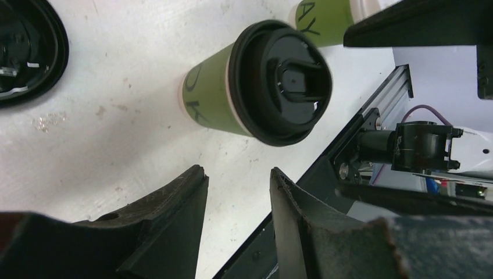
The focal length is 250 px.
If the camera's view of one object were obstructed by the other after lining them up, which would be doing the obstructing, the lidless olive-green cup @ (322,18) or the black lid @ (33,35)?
the black lid
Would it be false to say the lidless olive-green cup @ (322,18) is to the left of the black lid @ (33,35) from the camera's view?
yes
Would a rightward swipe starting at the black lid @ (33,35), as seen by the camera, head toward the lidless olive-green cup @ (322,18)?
yes
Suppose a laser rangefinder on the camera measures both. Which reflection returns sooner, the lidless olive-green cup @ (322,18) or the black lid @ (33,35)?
the black lid
